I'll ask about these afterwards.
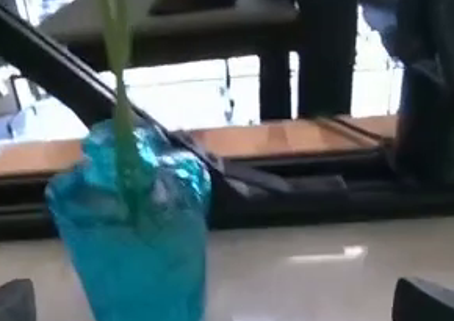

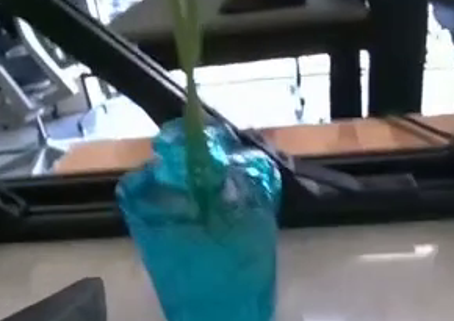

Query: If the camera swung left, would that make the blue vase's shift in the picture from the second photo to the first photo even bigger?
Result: no
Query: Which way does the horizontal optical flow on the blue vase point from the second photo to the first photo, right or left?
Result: left
